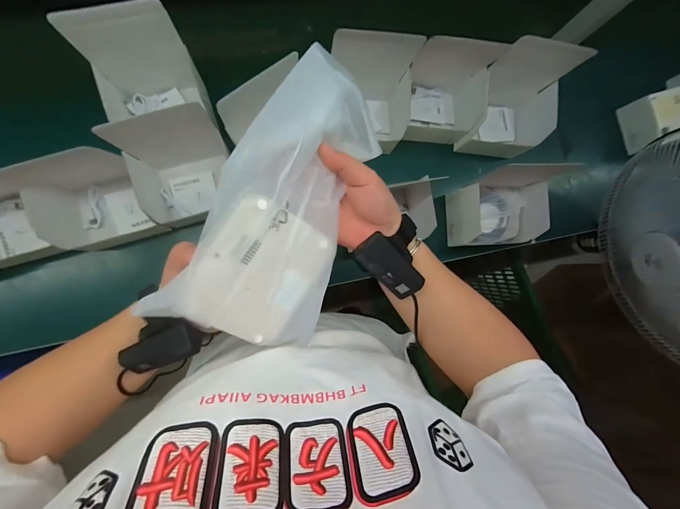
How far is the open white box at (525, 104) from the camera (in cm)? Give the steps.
Edges: (454, 150), (596, 50)
Actual size ≈ 33.9 cm
Apparent size = √((596 - 454)² + (150 - 50)²) = 174 px
Focal length ≈ 300 px
Depth = focal length × actual size / apparent size = 300 × 33.9 / 174 = 58.4 cm
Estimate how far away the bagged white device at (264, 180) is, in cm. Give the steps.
Edges: (317, 42), (143, 317)
Actual size ≈ 30.6 cm
Apparent size = √((317 - 143)² + (317 - 42)²) = 325 px
Depth = focal length × actual size / apparent size = 300 × 30.6 / 325 = 28.2 cm
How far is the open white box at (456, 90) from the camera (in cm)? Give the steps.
Edges: (461, 37), (450, 144)
Actual size ≈ 20.7 cm
Apparent size = √((461 - 450)² + (144 - 37)²) = 108 px
Depth = focal length × actual size / apparent size = 300 × 20.7 / 108 = 57.5 cm
